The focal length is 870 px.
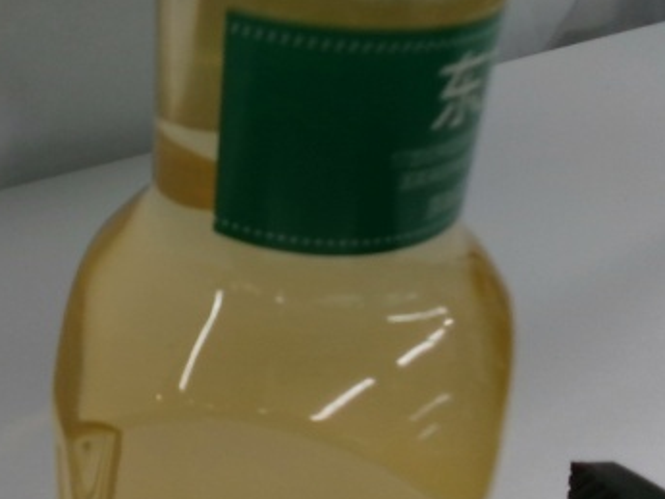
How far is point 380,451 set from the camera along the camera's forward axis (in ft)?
0.905

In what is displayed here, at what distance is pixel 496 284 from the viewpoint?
0.351 meters

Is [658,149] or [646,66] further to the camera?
[646,66]

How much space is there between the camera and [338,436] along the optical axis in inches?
10.96

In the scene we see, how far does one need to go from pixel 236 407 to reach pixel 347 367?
42mm

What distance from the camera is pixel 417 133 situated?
42.4cm

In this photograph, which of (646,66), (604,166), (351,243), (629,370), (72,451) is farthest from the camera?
(646,66)

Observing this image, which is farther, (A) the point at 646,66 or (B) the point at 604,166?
(A) the point at 646,66

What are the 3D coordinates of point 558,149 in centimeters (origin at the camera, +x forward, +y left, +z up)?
(43.0, -10.8, 4.8)

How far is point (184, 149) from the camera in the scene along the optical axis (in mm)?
406

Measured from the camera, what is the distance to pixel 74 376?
290mm

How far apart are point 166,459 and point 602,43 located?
0.394 m

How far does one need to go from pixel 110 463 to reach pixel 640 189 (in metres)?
0.266

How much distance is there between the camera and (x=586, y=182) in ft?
1.334

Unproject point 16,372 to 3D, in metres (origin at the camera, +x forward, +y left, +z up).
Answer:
(0.288, 0.106, -0.042)

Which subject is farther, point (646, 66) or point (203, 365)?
point (646, 66)

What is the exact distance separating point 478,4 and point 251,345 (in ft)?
1.099

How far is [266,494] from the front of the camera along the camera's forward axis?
10.27 inches

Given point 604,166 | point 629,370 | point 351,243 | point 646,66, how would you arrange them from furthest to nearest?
point 646,66 > point 604,166 > point 351,243 > point 629,370

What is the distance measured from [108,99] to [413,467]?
21.9 centimetres

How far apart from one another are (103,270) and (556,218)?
0.191m

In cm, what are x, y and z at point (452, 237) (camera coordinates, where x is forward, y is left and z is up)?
(36.5, -4.9, 0.5)

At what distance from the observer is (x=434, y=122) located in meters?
0.441
